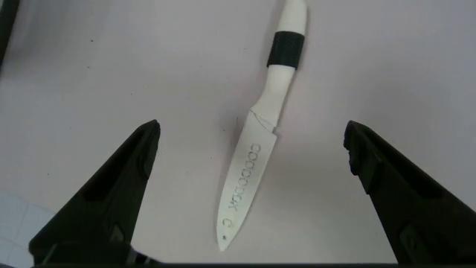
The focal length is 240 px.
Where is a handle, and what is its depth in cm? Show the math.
Position in the image: (288, 42)
Edges: (268, 57), (296, 66)
Size in pixels = sqrt((296 - 268)**2 + (66 - 57)**2) = 29 px
Physical size ~ 2.0 cm
Distance from the camera = focal length * physical size / size in pixels = 240 * 2.0 / 29 = 16.6 cm
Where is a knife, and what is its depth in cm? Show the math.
Position in the image: (256, 141)
Edges: (246, 120), (273, 129)
Size in pixels = sqrt((273 - 246)**2 + (129 - 120)**2) = 28 px
Physical size ~ 2.0 cm
Distance from the camera = focal length * physical size / size in pixels = 240 * 2.0 / 28 = 17.1 cm
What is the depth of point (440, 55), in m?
0.16
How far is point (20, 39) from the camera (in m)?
0.21
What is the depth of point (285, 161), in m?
0.17
